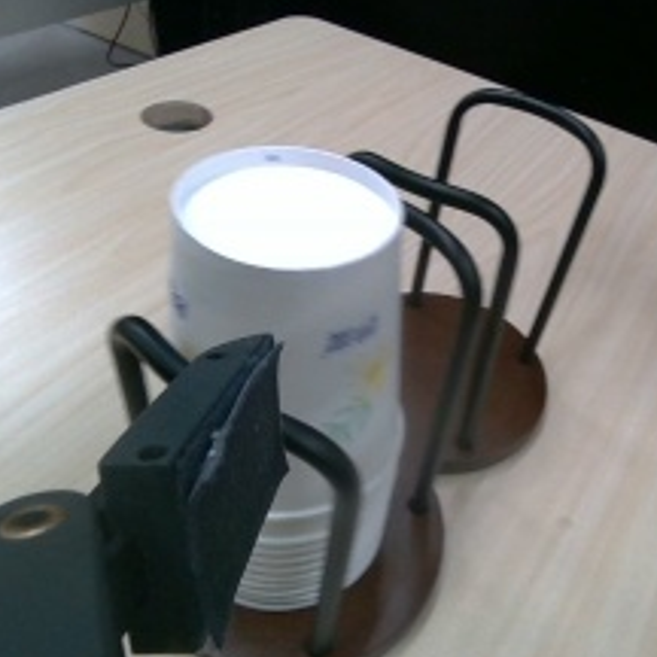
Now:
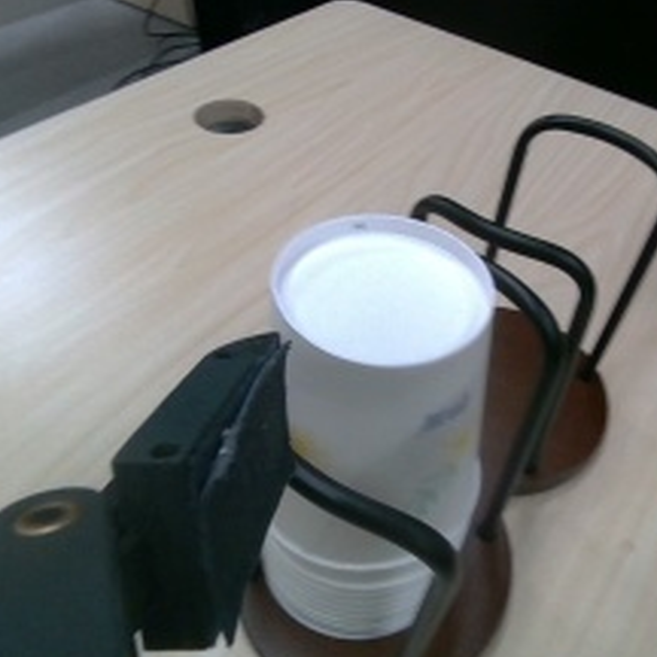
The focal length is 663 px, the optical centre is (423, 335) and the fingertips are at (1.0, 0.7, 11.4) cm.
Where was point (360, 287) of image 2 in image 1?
[266, 206]
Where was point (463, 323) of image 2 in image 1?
[370, 238]
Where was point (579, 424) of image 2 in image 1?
[517, 405]
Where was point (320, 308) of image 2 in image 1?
[223, 224]
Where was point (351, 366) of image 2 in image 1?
[247, 270]
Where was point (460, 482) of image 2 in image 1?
[377, 424]
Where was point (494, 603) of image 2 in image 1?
[424, 577]
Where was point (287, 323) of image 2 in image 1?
[186, 234]
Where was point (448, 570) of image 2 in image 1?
[351, 491]
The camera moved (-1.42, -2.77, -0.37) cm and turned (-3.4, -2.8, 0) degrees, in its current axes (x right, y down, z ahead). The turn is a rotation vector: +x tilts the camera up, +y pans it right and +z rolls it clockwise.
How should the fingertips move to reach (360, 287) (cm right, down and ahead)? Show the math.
In image 1: (266, 206)
Lens distortion: small
With the camera's turn undone = (266, 206) rotated by (3.4, 2.8, 0) degrees = (298, 166)
Parallax in y = 166 - 287 = -121 px
Pixels from centre = 166 - 335 = -169 px
Depth = (focal length · move down - pixels from centre · move ahead) / parallax = (663 · (-2.77) - (-169) · (-0.37)) / (-121) = (-1836.51 - 62.53) / (-121) = -1899.04 / (-121) = 15.7 cm
Right of the camera = (x - centre x) · depth / focal length = (360 - 423) · 15.7 / 663 = -1.5 cm
Down from the camera = (y - centre y) · depth / focal length = (287 - 335) · 15.7 / 663 = -1.1 cm
Offset = (right, down, depth) - fingertips = (-1.5, -1.1, 15.7) - (1.0, 0.7, 11.4) = (-2.5, -1.8, 4.3) cm
Between the fingers? no
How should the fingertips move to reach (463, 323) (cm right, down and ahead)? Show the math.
In image 1: (370, 238)
Lens distortion: small
With the camera's turn undone = (370, 238) rotated by (3.4, 2.8, 0) degrees = (402, 198)
Parallax in y = 198 - 323 = -125 px
Pixels from centre = 198 - 335 = -137 px
Depth = (focal length · move down - pixels from centre · move ahead) / parallax = (663 · (-2.77) - (-137) · (-0.37)) / (-125) = (-1836.51 - 50.69) / (-125) = -1887.2 / (-125) = 15.1 cm
Right of the camera = (x - centre x) · depth / focal length = (463 - 423) · 15.1 / 663 = 0.9 cm
Down from the camera = (y - centre y) · depth / focal length = (323 - 335) · 15.1 / 663 = -0.3 cm
Offset = (right, down, depth) - fingertips = (0.9, -0.3, 15.1) - (1.0, 0.7, 11.4) = (-0.1, -1.0, 3.7) cm
Between the fingers? no
